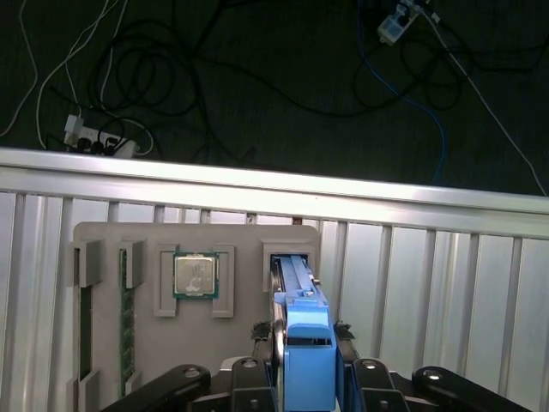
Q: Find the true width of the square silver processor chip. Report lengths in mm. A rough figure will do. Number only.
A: 35
